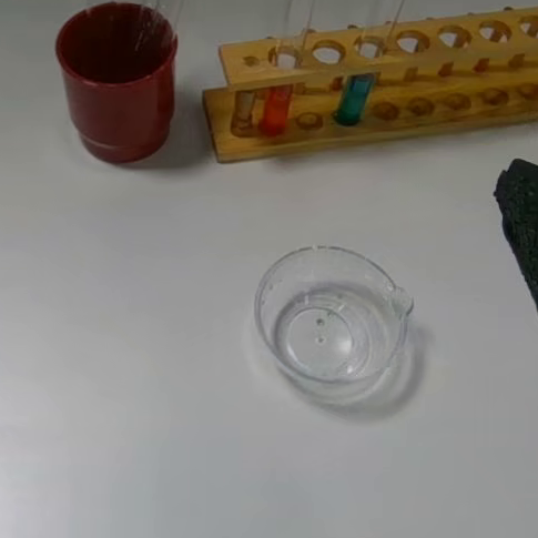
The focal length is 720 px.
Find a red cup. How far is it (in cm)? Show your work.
Pixel: (118, 42)
Opposite edges: (107, 4), (141, 157)
Apparent size = sqrt((141 - 107)^2 + (157 - 4)^2) = 157 px
Actual size ≈ 11.0 cm
Distance from the camera = focal length * actual size / apparent size = 720 * 11.0 / 157 = 50.4 cm
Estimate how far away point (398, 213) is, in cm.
50.2
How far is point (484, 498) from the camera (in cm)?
39.6
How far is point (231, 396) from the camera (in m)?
0.433
